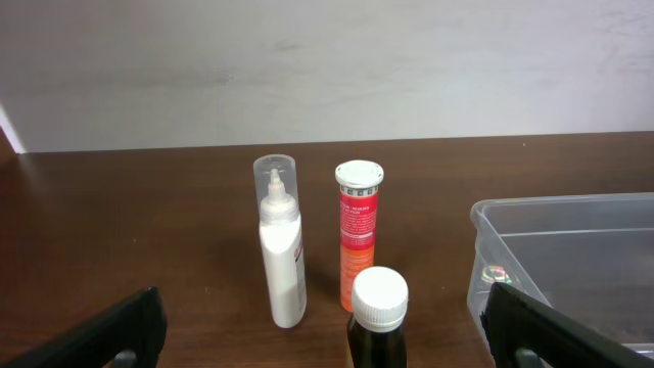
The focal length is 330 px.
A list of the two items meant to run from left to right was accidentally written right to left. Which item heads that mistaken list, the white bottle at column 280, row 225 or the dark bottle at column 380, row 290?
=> the dark bottle
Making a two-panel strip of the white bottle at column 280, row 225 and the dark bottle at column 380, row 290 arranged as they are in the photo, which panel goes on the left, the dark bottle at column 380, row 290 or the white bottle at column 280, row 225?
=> the white bottle
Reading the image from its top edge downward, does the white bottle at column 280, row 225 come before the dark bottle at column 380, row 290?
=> yes
